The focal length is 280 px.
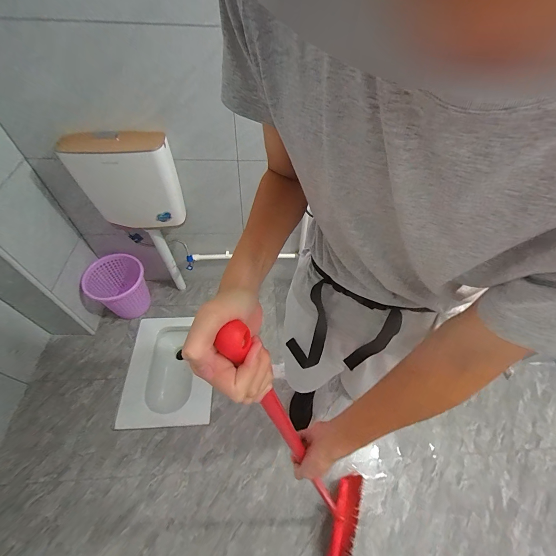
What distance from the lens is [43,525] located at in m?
1.03

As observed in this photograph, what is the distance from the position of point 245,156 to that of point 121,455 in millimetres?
1316

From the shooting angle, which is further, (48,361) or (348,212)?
(48,361)

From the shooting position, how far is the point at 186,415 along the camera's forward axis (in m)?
1.28

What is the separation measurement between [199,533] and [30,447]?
774 millimetres

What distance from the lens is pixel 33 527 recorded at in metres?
1.03

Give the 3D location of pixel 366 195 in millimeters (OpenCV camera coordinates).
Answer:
(83, -77, 266)

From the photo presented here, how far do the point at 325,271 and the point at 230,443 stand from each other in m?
1.09

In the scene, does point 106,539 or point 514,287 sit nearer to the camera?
point 514,287

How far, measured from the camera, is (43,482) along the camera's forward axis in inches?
43.30

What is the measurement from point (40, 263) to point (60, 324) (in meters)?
0.40

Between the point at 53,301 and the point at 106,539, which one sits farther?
the point at 53,301

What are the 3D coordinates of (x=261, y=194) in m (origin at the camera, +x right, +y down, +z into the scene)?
(-0.025, -0.123, 0.416)

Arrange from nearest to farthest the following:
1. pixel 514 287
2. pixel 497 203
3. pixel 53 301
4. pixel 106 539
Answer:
pixel 497 203
pixel 514 287
pixel 106 539
pixel 53 301

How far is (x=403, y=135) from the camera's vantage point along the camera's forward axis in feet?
0.66

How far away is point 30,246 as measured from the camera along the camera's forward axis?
105.8 cm

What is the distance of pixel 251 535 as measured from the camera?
105.7 cm

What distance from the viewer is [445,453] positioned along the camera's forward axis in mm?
1231

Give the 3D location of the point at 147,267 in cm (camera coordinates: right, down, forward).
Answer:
(-69.8, -5.6, 151.4)

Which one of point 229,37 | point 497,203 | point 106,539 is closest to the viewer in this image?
point 497,203

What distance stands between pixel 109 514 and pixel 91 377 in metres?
0.56

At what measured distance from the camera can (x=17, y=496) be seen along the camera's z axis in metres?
1.08

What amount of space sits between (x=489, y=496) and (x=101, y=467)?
1.57 meters
